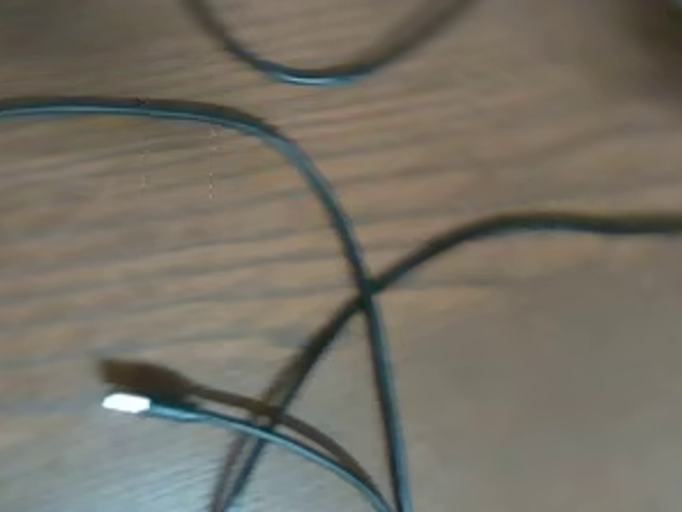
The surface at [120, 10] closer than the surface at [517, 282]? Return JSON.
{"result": true}
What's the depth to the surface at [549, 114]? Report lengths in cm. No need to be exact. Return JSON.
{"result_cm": 36}
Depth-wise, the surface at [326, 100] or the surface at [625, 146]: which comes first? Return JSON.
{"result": "surface at [326, 100]"}
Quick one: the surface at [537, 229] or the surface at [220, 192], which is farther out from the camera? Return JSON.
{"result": "surface at [537, 229]"}
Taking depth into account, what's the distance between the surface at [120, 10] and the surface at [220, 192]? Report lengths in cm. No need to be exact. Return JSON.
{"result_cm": 8}
